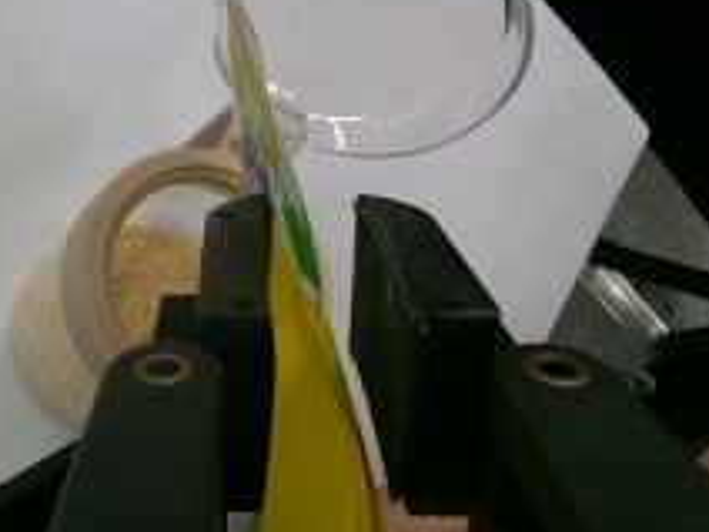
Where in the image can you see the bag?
(309, 513)

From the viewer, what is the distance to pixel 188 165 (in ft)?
0.68

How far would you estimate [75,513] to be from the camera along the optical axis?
0.177 ft

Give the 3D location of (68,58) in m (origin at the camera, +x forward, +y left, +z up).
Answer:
(0.290, 0.120, 0.088)

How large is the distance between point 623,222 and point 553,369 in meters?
1.65

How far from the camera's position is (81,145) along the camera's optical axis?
11.19 inches

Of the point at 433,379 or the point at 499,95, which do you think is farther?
the point at 499,95

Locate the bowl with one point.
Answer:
[91, 289]

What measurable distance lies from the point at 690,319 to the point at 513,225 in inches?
51.58

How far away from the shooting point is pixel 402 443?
86 millimetres

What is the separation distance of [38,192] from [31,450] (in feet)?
0.32

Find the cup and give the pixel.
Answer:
(386, 11)

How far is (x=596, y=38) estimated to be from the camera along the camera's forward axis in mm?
1196

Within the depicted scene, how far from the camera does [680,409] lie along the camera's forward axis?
509 millimetres

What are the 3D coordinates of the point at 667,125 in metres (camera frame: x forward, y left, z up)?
(1.285, -0.508, 0.234)

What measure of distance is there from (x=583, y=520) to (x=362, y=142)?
0.17m

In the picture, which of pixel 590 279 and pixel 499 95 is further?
pixel 590 279

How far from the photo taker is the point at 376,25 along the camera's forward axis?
7.64 inches

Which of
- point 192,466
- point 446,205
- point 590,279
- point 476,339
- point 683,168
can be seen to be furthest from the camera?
point 590,279

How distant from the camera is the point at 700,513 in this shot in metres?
0.06
